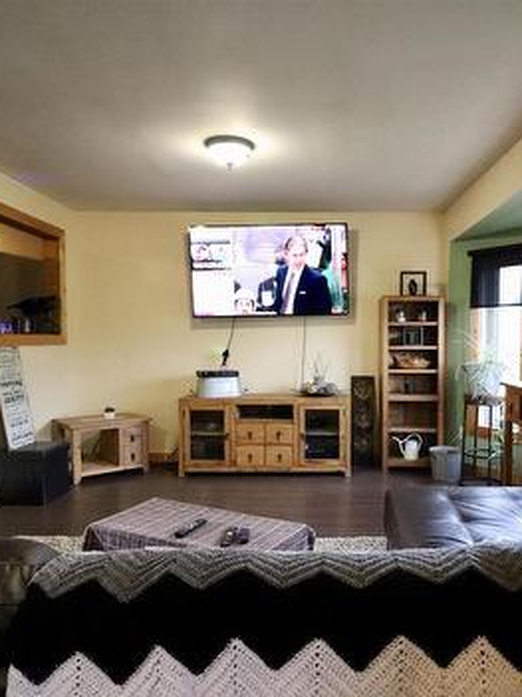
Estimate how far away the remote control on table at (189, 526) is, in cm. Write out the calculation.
Endpoints: (174, 537), (206, 518)
Physical size ≈ 16.3 cm
Apparent size = √((206 − 174)² + (537 − 518)²) = 37 px
Focal length ≈ 490 px
Depth = focal length × physical size / apparent size = 490 × 16.3 / 37 = 215.9 cm
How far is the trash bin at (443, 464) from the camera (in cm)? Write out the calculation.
Endpoints: (445, 445), (445, 484)
Physical size ≈ 32.7 cm
Apparent size = 484 − 445 = 39 px
Depth = focal length × physical size / apparent size = 490 × 32.7 / 39 = 410.8 cm
